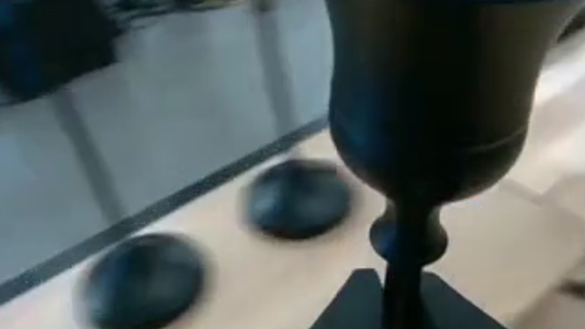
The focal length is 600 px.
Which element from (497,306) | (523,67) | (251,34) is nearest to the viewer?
(523,67)

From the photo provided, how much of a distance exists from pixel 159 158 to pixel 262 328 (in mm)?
1669

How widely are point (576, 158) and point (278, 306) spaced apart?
27.8 centimetres

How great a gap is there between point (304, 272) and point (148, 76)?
84.93 inches

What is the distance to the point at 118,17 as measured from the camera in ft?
9.22

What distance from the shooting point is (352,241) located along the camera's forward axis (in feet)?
1.10

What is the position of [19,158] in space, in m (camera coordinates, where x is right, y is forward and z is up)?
(-0.879, 2.008, 0.015)

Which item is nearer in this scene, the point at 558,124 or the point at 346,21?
the point at 346,21

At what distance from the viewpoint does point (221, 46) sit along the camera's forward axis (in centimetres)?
248.5

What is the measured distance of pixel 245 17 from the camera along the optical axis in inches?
105.66

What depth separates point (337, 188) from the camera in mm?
362

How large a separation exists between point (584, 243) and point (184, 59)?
7.366 ft

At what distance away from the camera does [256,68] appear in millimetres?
2318

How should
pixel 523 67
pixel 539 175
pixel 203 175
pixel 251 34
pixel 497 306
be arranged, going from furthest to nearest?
pixel 251 34 > pixel 203 175 > pixel 539 175 > pixel 497 306 > pixel 523 67

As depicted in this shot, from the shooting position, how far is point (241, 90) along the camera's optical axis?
2200mm

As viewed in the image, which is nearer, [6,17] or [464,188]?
[464,188]

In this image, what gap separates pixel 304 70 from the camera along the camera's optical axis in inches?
85.37

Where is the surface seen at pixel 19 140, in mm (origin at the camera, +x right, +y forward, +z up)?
(-919, 2102, 78)

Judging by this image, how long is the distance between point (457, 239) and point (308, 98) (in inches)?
67.24

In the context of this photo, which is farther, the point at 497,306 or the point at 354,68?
the point at 497,306

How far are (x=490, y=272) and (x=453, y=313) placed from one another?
0.24m

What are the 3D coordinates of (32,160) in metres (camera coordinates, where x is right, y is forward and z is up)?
(-0.831, 1.990, 0.010)

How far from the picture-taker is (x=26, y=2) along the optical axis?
2214 mm
